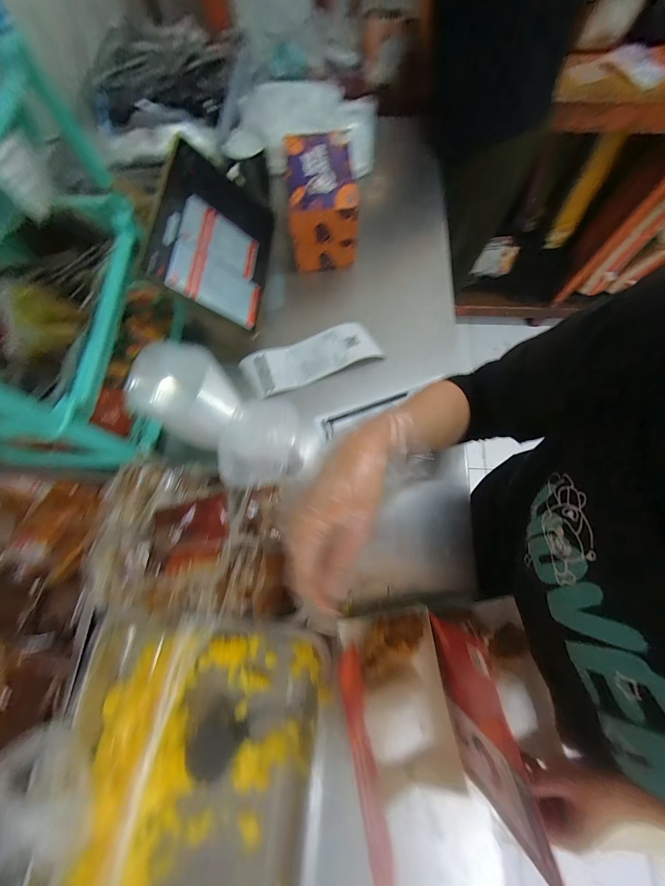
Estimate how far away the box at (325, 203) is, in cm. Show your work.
Edge pixels: (317, 133), (325, 271)
Physical size ≈ 24.5 cm
Size in the image = sqrt((325 - 317)^2 + (271 - 133)^2) = 138 px
Focal length ≈ 300 px
Depth = focal length * physical size / size in the image = 300 * 24.5 / 138 = 53.3 cm
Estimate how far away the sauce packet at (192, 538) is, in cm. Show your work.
Edge pixels: (223, 492), (154, 573)
Physical size ≈ 12.9 cm
Size in the image = sqrt((223 - 154)^2 + (573 - 492)^2) = 106 px
Depth = focal length * physical size / size in the image = 300 * 12.9 / 106 = 36.5 cm
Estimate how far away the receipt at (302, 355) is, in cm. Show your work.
Edge pixels: (245, 380), (373, 339)
Physical size ≈ 22.4 cm
Size in the image = sqrt((373 - 245)^2 + (380 - 339)^2) = 134 px
Depth = focal length * physical size / size in the image = 300 * 22.4 / 134 = 50.1 cm
